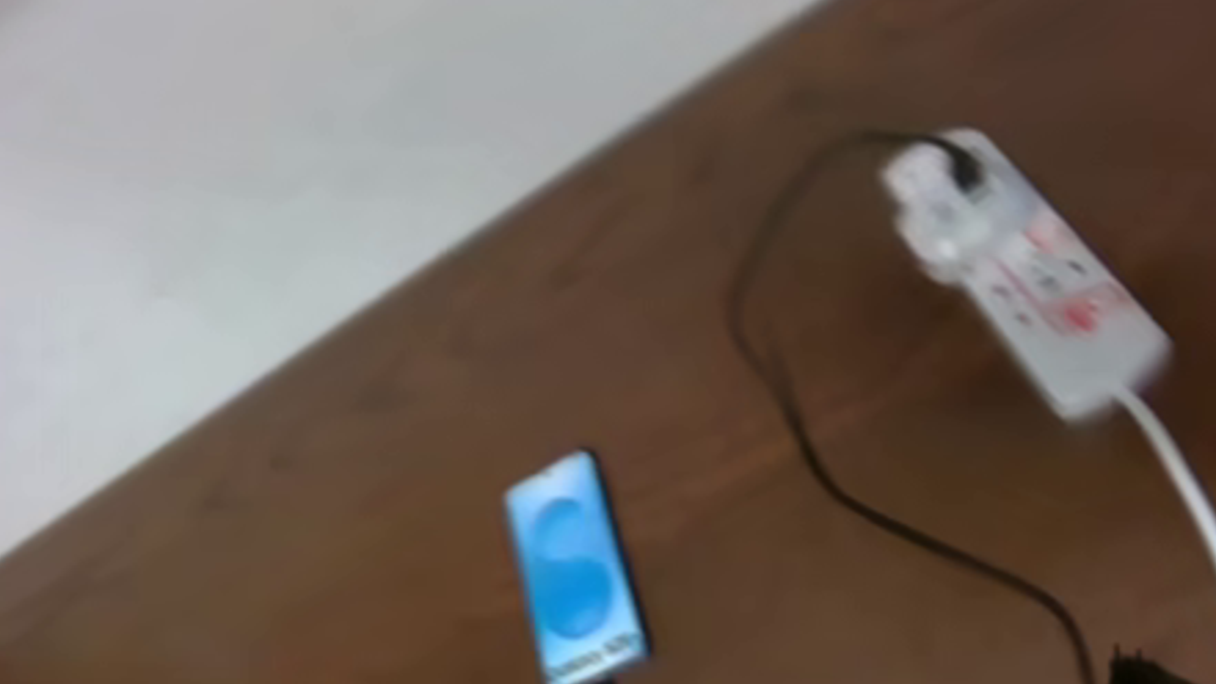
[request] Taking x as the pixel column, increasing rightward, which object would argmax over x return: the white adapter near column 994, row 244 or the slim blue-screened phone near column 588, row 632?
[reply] The white adapter.
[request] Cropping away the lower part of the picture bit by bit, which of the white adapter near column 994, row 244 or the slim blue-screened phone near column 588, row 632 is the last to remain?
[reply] The white adapter.
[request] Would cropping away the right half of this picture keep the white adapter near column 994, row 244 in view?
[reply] No.
